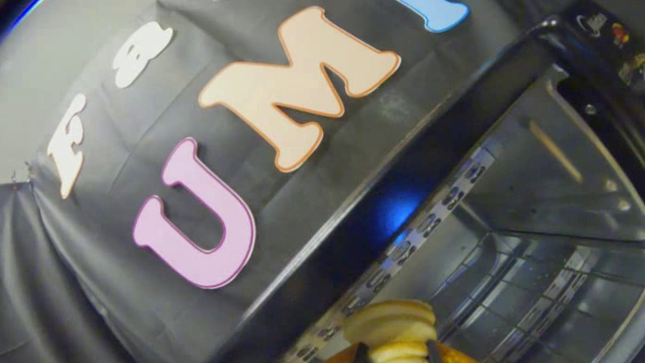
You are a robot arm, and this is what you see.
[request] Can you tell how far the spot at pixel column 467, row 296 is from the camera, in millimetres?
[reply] Somewhere near 214 mm.
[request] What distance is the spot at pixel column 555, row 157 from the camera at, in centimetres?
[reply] Roughly 11.4 cm.
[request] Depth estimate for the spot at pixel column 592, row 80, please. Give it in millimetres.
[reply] Depth: 70 mm.
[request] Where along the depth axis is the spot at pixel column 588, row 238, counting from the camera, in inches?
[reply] It's about 5.1 in away.
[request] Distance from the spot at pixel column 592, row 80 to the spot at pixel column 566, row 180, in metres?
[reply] Straight line: 0.071 m.
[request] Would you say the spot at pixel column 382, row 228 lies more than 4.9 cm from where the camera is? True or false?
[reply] True.
